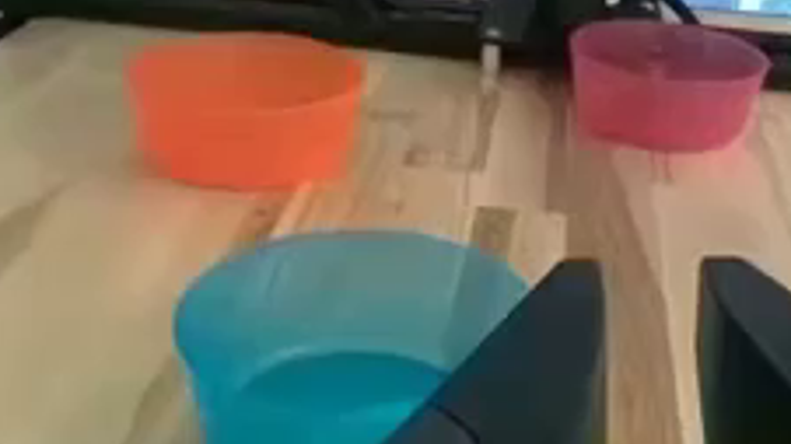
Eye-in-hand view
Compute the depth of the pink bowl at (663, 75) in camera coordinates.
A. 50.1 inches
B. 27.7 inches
B

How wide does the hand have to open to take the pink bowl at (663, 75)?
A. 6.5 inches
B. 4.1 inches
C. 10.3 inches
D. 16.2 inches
B

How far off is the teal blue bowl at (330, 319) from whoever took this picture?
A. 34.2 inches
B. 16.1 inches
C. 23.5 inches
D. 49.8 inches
B

